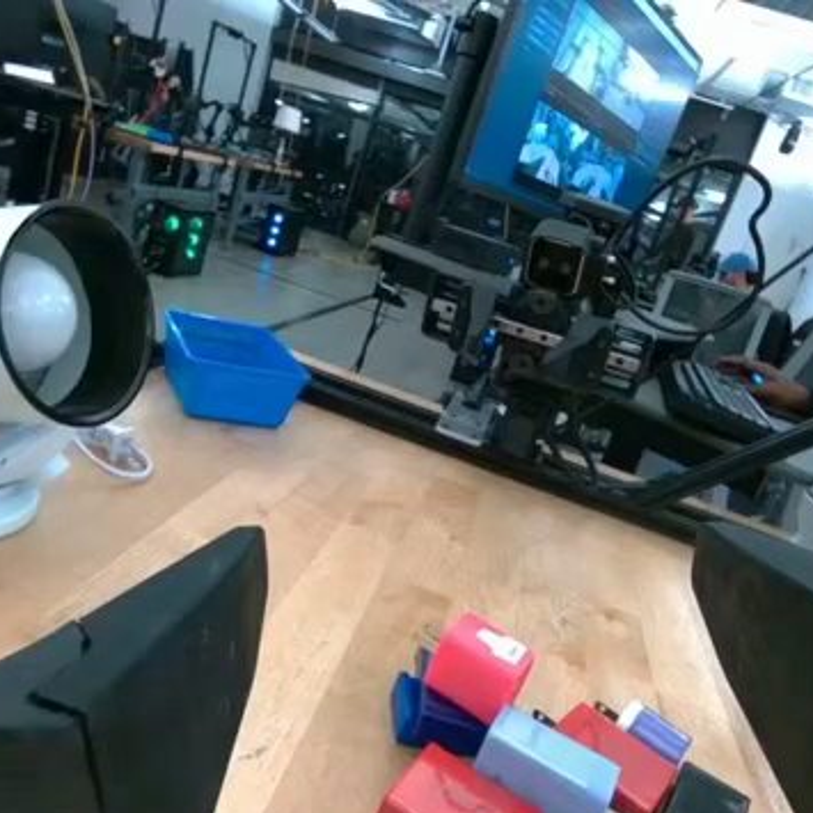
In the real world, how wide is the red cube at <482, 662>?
1.6 inches
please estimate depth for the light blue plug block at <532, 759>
12.0 inches
